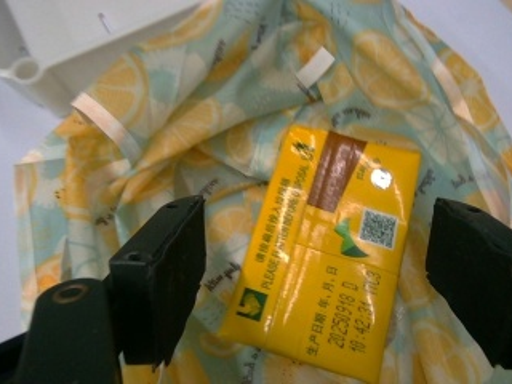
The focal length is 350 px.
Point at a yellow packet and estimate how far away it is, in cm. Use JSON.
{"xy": [320, 264], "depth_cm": 9.0}
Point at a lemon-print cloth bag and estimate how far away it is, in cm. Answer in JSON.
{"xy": [208, 120], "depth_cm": 16.9}
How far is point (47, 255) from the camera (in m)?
0.186
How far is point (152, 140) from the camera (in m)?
0.161
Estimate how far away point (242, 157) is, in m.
0.192
